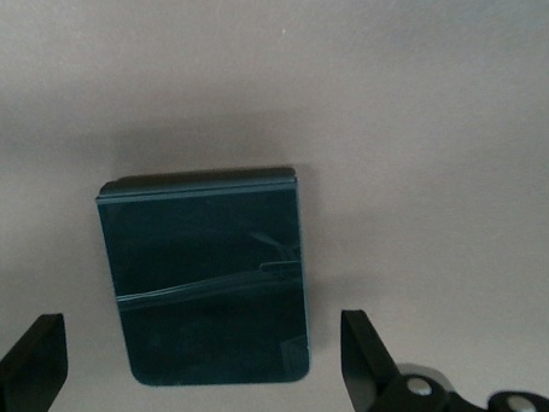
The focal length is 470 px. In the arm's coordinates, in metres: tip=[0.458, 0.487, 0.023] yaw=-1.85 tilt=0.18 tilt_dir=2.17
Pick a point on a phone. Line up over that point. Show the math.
Phone: at (204, 276)
Going straight down, the gripper lands at: (205, 314)
Gap right in the picture ≈ 0.000 m
Gap up in the picture ≈ 0.016 m
Picture right, in the arm's axes = (cos(yaw), sin(yaw)) = (cos(-1.85), sin(-1.85)) = (-0.276, -0.961)
Picture up, in the arm's axes = (-sin(yaw), cos(yaw)) = (0.961, -0.276)
Move = gap right · picture right + gap up · picture up = 0.000 · (-0.276, -0.961) + 0.016 · (0.961, -0.276) = (0.015, -0.004) m
Goal = tip + move = (0.458, 0.487) + (0.015, -0.004) = (0.473, 0.483) m
Length of the move = √(0.015² + (-0.004)²) = 0.016 m
Lined up already (within 0.02 m)? 0.016 < 0.02, so yes
